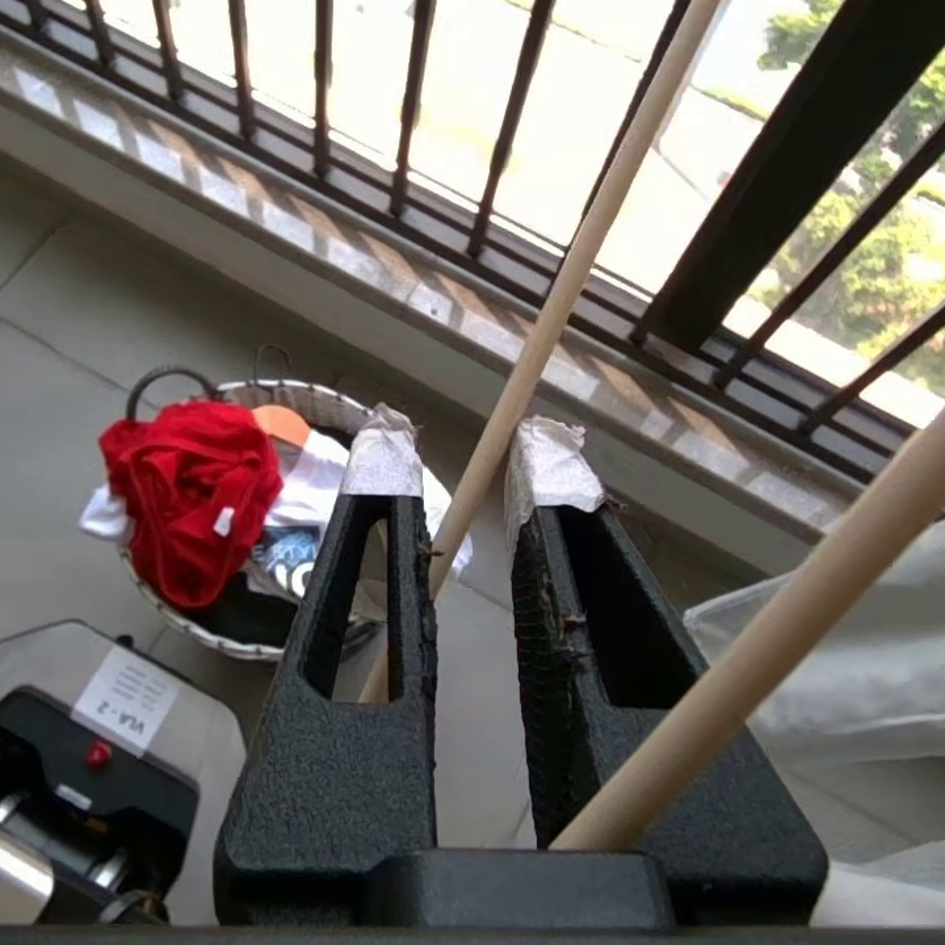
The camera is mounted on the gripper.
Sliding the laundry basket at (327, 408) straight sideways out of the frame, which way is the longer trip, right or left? Right.
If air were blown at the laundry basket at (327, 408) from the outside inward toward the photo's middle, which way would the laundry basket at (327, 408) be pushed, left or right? Right.
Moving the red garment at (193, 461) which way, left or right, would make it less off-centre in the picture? Right.
